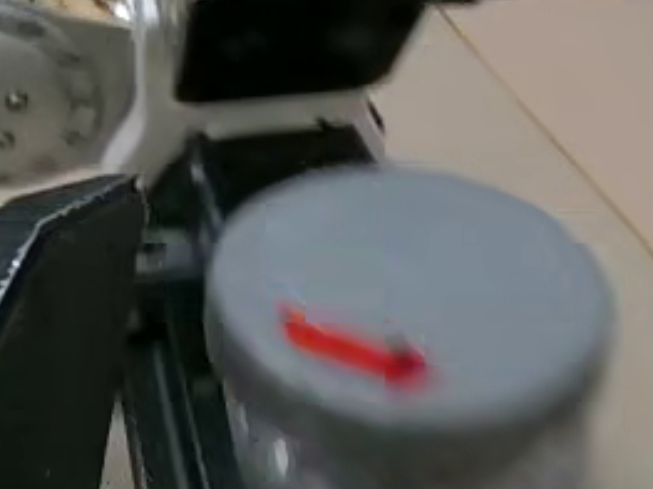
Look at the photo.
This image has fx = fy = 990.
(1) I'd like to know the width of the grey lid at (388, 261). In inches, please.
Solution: 1.8 in
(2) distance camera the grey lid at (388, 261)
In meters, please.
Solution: 0.114 m
